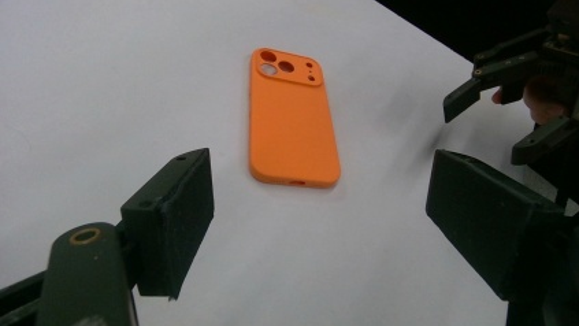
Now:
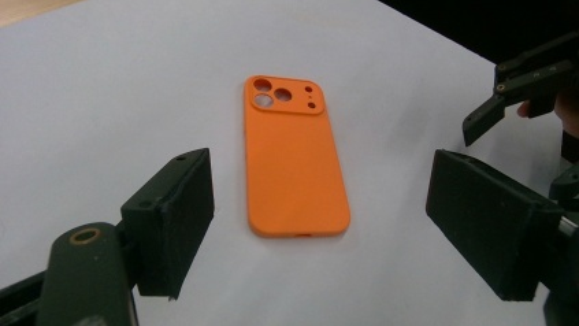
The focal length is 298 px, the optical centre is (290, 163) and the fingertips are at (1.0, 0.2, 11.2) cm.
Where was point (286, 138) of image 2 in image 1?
[287, 102]
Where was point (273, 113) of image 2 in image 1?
[276, 80]
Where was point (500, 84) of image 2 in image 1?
[477, 69]
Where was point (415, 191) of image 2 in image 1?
[399, 161]
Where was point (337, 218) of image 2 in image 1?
[328, 171]
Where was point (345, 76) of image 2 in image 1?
[342, 59]
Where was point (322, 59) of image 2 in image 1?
[322, 43]
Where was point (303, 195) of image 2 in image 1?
[299, 149]
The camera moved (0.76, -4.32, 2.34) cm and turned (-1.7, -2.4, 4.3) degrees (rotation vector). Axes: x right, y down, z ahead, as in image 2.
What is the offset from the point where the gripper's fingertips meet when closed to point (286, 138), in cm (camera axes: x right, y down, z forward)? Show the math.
In image 1: (287, 102)
Lens distortion: small
Without the rotation = (287, 102) rotated by (1.7, 2.4, -4.3) degrees = (295, 93)
Parallax in y = 93 − 138 = -45 px
Pixels from centre = 93 − 163 = -70 px
Depth = (focal length × move down − pixels from centre × move ahead) / parallax = (298 × (-4.32) − (-70) × 2.34) / (-45) = (-1287.36 − (-163.8)) / (-45) = -1123.56 / (-45) = 25.0 cm
Right of the camera = (x − centre x) × depth / focal length = (286 − 290) × 25.0 / 298 = -0.3 cm
Down from the camera = (y − centre y) × depth / focal length = (138 − 163) × 25.0 / 298 = -2.1 cm
Offset = (right, down, depth) − fingertips = (-0.3, -2.1, 25.0) − (1.0, 0.2, 11.2) = (-1.3, -2.3, 13.8) cm
Would the fingertips close on that exact spot? no
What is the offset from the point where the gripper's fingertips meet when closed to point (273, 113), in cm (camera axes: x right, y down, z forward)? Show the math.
In image 1: (276, 80)
Lens distortion: small
Without the rotation = (276, 80) rotated by (1.7, 2.4, -4.3) degrees = (282, 71)
Parallax in y = 71 − 113 = -42 px
Pixels from centre = 71 − 163 = -92 px
Depth = (focal length × move down − pixels from centre × move ahead) / parallax = (298 × (-4.32) − (-92) × 2.34) / (-42) = (-1287.36 − (-215.28)) / (-42) = -1072.08 / (-42) = 25.5 cm
Right of the camera = (x − centre x) × depth / focal length = (273 − 290) × 25.5 / 298 = -1.5 cm
Down from the camera = (y − centre y) × depth / focal length = (113 − 163) × 25.5 / 298 = -4.3 cm
Offset = (right, down, depth) − fingertips = (-1.5, -4.3, 25.5) − (1.0, 0.2, 11.2) = (-2.5, -4.5, 14.3) cm
Would the fingertips close on that exact spot? no
